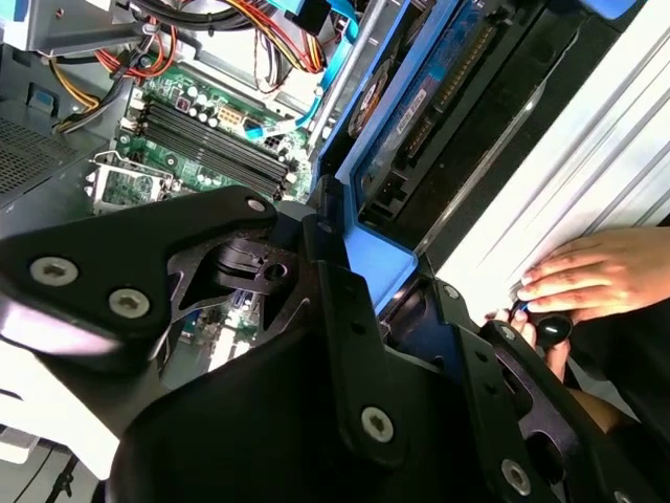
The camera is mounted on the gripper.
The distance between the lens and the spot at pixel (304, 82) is 14.0 inches.
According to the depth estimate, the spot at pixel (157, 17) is 10.5 inches from the camera.
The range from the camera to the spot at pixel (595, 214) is 16.7 inches.
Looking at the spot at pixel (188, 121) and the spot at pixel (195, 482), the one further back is the spot at pixel (188, 121).
